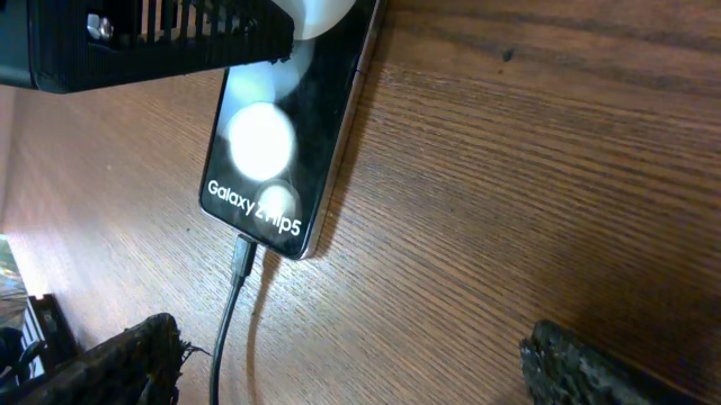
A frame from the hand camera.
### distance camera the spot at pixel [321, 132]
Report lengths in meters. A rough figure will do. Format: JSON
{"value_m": 0.15}

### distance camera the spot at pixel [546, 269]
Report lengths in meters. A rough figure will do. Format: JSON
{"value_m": 0.11}

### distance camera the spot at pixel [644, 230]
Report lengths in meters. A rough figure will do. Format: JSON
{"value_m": 0.09}

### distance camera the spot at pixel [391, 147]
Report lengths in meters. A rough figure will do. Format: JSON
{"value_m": 0.14}

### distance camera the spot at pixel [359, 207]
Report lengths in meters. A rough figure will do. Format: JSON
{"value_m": 0.15}

